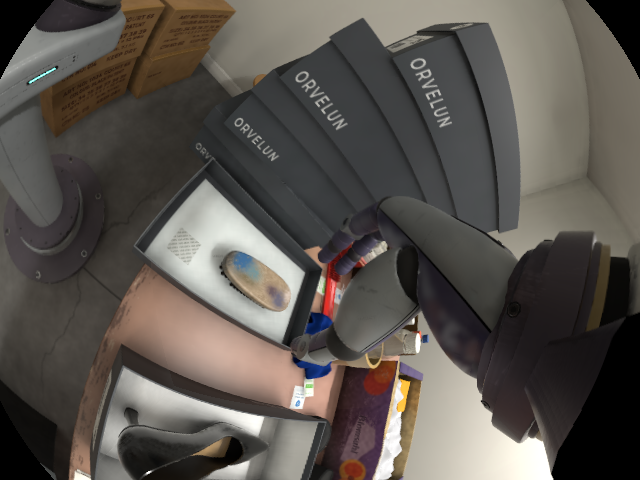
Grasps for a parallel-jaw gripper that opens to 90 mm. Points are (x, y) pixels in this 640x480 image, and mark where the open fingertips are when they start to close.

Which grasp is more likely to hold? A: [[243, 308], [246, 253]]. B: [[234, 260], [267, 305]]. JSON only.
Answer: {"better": "A", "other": "too_narrow"}

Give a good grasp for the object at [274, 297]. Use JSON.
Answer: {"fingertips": [[240, 309], [261, 260]]}

